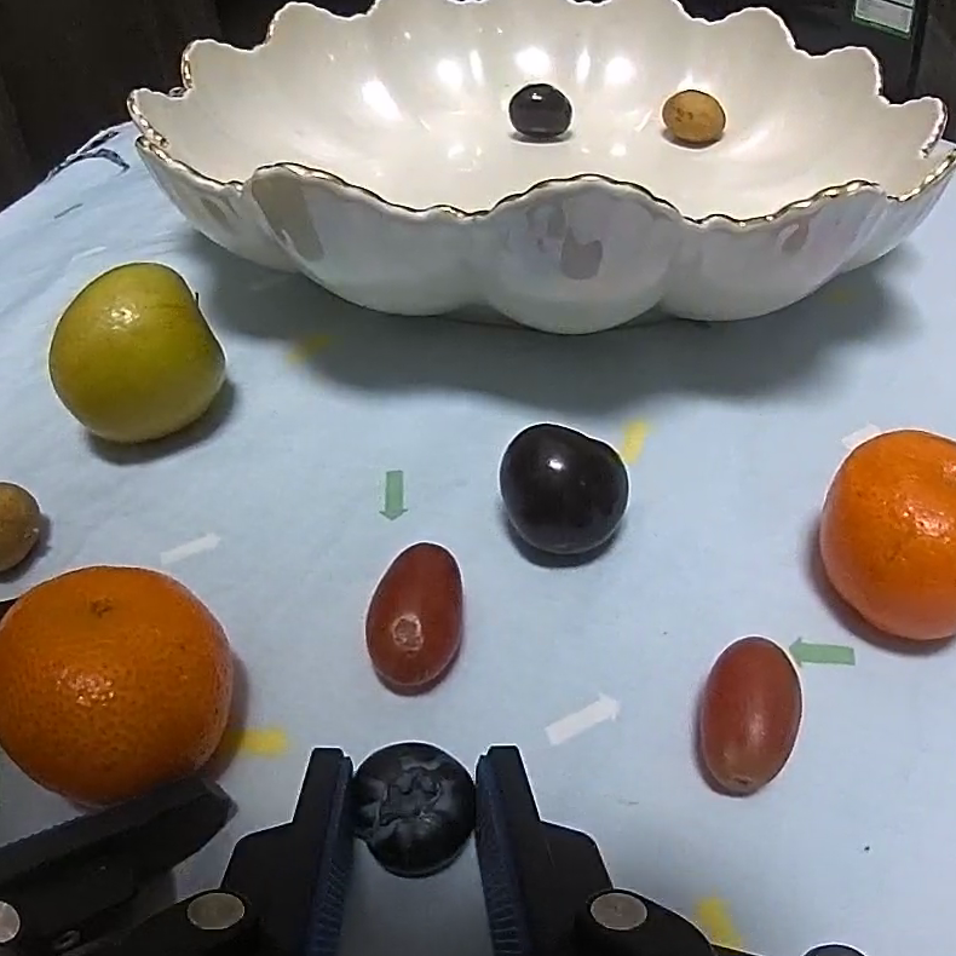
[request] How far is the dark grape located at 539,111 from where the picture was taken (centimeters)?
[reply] 26.8 centimeters
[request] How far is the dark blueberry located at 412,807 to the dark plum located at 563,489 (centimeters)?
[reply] 6.8 centimeters
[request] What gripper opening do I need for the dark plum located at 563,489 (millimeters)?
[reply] 27 millimeters
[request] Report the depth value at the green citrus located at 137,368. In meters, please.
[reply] 0.166 meters
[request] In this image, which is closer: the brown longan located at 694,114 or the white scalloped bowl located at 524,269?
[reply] The white scalloped bowl
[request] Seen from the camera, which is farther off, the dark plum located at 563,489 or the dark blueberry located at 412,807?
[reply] The dark plum
